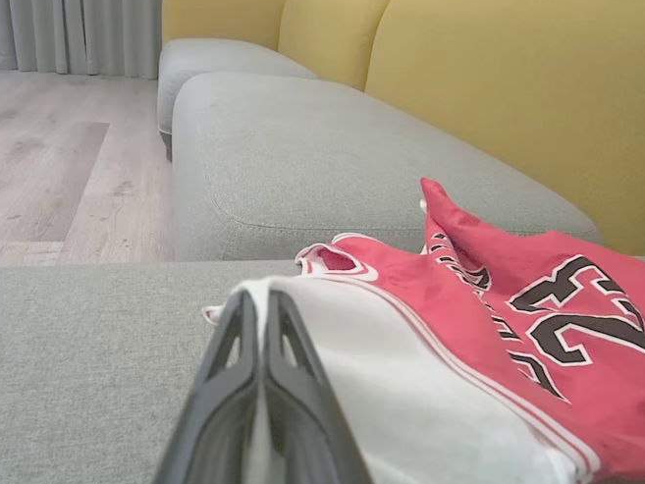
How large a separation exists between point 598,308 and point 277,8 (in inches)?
102.33

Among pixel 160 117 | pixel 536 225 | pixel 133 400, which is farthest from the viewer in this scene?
pixel 160 117

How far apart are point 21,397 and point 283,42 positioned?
2550 mm

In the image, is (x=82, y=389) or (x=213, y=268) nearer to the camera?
(x=82, y=389)

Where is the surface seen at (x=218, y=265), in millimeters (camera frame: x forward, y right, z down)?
(363, -80, 18)

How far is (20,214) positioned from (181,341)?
1161 millimetres

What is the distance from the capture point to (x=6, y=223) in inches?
43.85

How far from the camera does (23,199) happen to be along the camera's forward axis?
125.3cm

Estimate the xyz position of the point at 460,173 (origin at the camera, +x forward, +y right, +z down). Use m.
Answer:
(0.730, 0.197, -0.099)

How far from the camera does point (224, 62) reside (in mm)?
1691

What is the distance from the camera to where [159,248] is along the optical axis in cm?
112.7

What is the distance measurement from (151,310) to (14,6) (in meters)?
3.522

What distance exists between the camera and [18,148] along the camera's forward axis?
1620mm

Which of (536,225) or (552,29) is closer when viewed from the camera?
(536,225)

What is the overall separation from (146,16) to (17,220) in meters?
2.517

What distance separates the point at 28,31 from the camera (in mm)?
2938

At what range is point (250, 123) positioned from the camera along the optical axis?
0.838 m

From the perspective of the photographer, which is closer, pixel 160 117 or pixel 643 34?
pixel 643 34

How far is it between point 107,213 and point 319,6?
1283 millimetres

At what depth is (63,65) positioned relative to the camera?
3084 mm

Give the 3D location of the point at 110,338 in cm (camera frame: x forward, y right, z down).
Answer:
(24.9, -11.7, 5.3)

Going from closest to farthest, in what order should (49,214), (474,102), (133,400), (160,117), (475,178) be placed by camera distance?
(133,400)
(475,178)
(474,102)
(49,214)
(160,117)

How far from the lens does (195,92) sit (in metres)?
1.177
